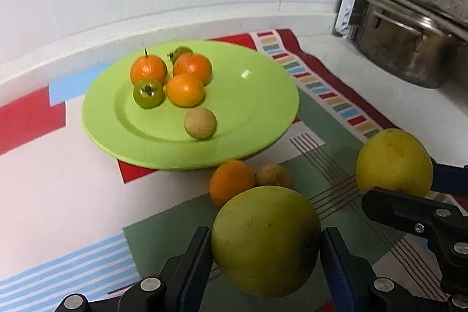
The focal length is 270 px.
1. If a robot told to pick up whichever of the small brown fruit near (273, 175) or the small tan fruit near (200, 123) is on the right grabbed the wrong one, which did it grab? Answer in JSON.
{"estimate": "the small tan fruit"}
2. If the small tan fruit near (200, 123) were pushed toward the left edge of the photo, would it get horizontally farther from the small brown fruit near (273, 175)? Answer in JSON.
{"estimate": "yes"}
3. If a photographer sorted just the large green fruit near (265, 240) and the small tan fruit near (200, 123) into near and far layers, would the large green fruit near (265, 240) go in the background or the foreground? Answer in JSON.
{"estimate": "the foreground"}
